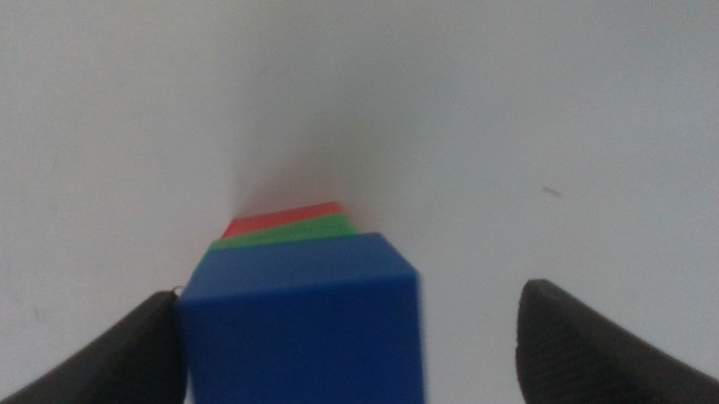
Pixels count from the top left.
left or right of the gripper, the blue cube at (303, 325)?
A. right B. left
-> B
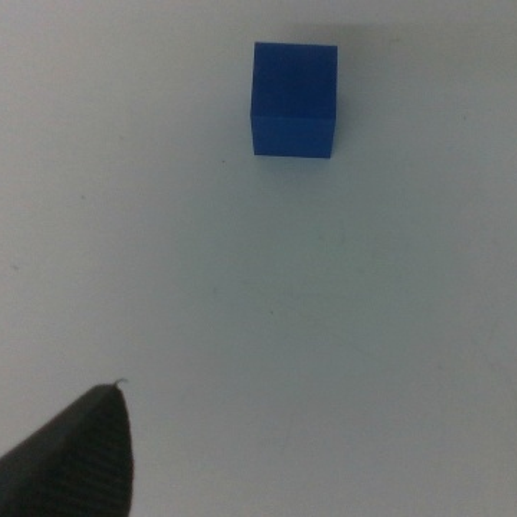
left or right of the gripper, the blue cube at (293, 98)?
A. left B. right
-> A
